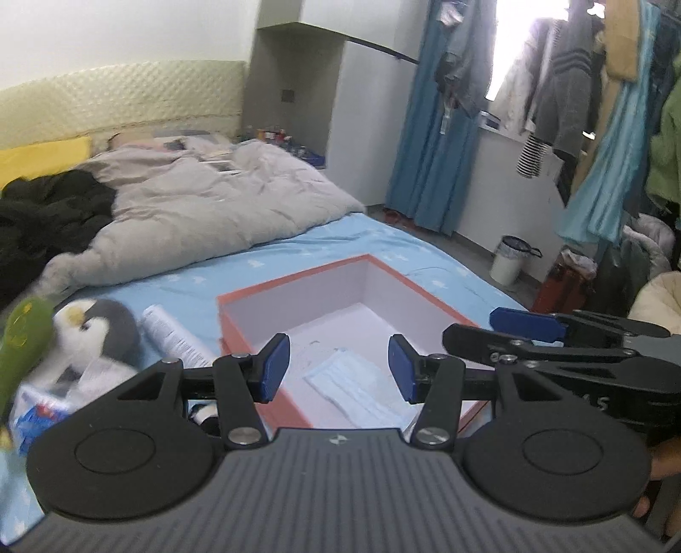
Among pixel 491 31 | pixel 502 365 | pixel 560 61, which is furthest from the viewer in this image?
pixel 491 31

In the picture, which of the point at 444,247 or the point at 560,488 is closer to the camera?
the point at 560,488

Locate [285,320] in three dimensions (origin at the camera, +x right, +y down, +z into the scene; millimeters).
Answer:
(-95, 93, 546)

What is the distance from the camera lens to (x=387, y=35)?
1660 millimetres

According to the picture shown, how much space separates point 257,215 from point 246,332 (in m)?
0.372

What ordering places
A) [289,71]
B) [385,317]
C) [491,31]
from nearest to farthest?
[385,317], [491,31], [289,71]

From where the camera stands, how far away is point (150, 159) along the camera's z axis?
92.5 centimetres

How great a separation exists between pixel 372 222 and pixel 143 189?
0.731m

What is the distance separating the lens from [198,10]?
4.216ft

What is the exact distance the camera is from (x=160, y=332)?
0.437 metres

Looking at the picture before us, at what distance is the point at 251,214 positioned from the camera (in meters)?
0.767

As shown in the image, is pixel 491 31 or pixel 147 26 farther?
pixel 147 26

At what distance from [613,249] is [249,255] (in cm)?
169.2

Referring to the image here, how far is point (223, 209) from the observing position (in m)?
0.722

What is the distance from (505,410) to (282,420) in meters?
0.328

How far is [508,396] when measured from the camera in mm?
71

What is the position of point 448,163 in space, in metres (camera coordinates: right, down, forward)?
(0.782, -0.753, 2.129)

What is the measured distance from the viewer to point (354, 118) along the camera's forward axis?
1.922 m

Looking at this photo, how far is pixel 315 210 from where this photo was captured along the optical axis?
0.948 meters

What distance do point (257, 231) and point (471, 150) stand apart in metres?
1.876

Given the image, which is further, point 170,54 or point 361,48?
point 361,48

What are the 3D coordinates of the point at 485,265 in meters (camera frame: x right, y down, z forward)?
(1.066, -0.013, 2.166)

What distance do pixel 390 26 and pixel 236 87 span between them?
1075 mm
